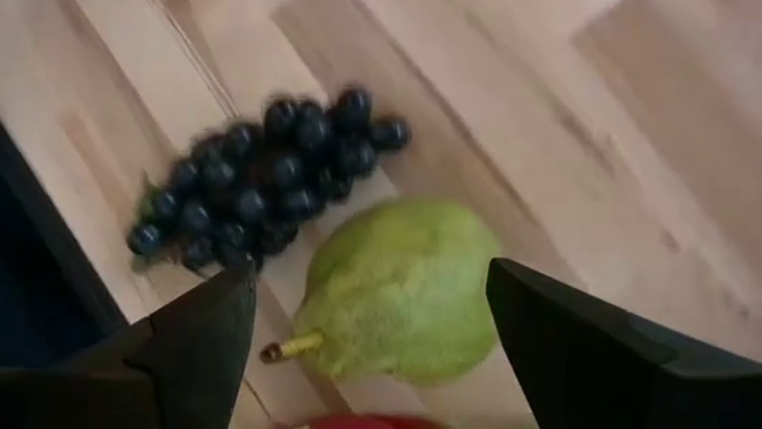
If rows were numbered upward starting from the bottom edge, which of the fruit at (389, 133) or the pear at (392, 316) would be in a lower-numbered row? the pear
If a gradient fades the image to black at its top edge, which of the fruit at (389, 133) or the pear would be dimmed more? the fruit
